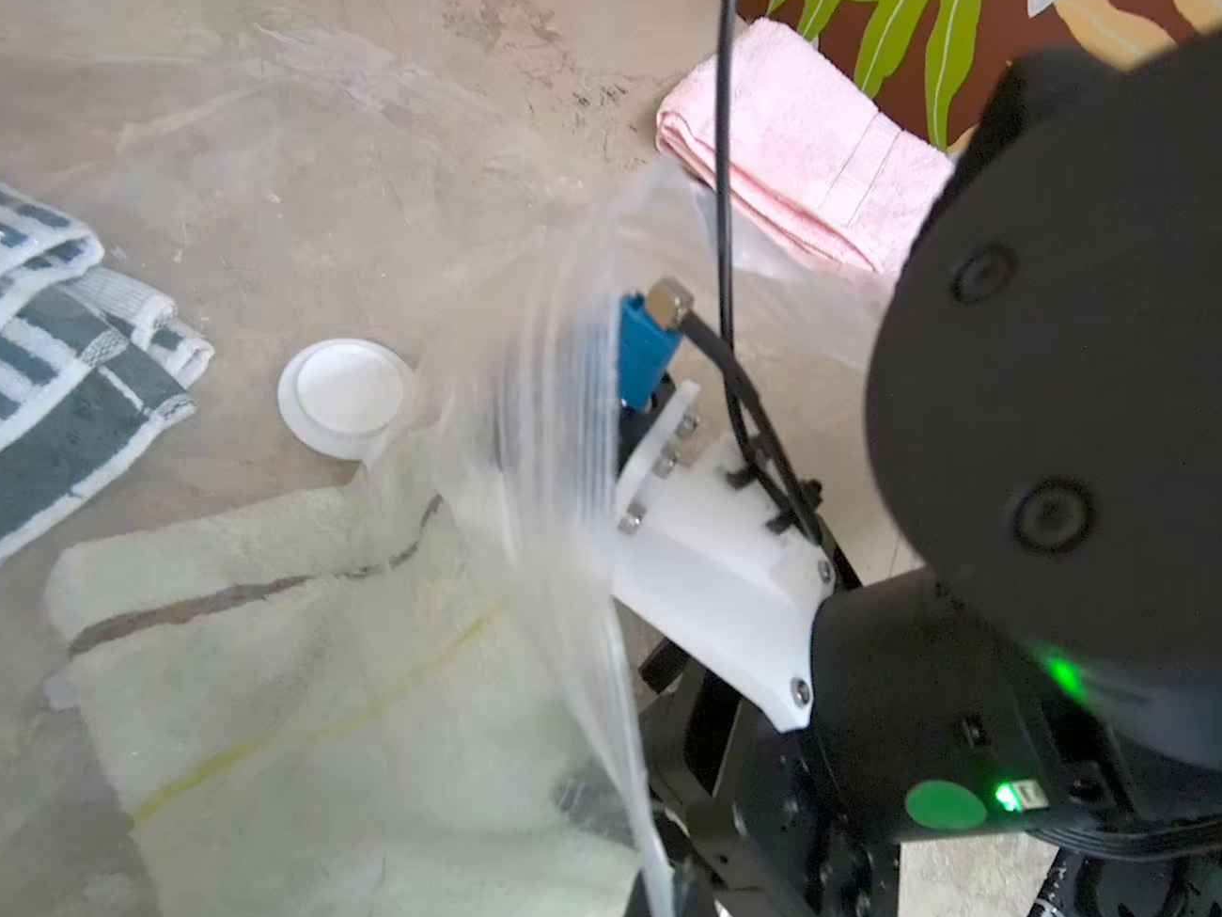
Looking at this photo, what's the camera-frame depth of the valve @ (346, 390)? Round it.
11 in.
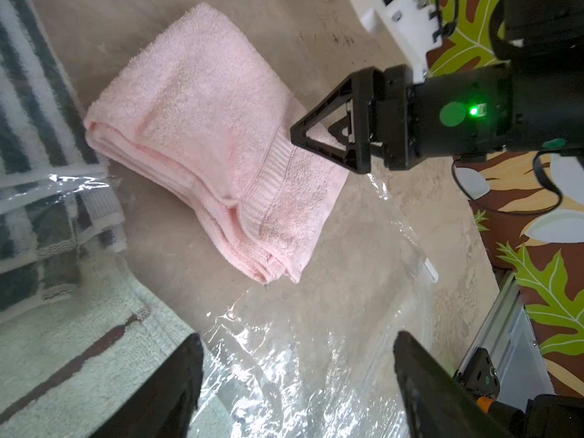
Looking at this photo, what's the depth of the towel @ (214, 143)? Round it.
8 in.
